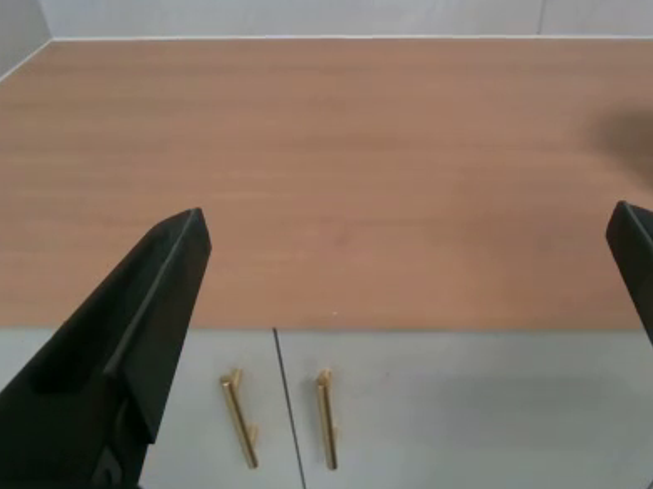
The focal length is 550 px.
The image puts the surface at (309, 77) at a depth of 0.763 m.
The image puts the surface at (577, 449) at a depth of 0.544 m.
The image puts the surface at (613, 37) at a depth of 0.833 m.
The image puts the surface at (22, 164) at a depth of 0.627 m.
